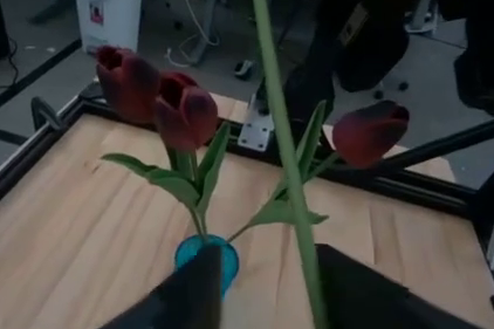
In a depth map where nearer surfaces are rendered brighter, which of the green leaf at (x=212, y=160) or the blue vase would appear darker?
The blue vase.
If the two objects were slid sideways until they lined up along the camera's line of sight, which would be blocked from view, the blue vase or the green leaf?
The blue vase.
